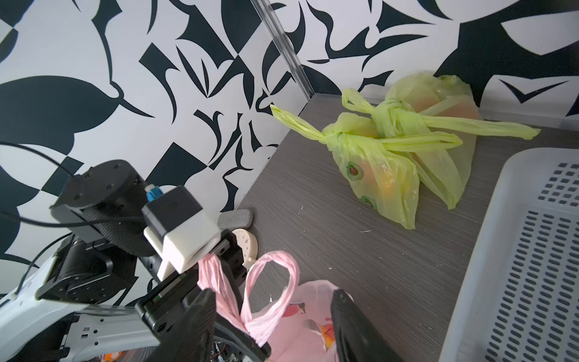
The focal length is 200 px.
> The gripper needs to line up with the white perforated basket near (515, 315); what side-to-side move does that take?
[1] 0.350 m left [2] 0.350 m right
[2]
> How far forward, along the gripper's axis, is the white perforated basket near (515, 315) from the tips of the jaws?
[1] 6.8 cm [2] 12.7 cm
[2]
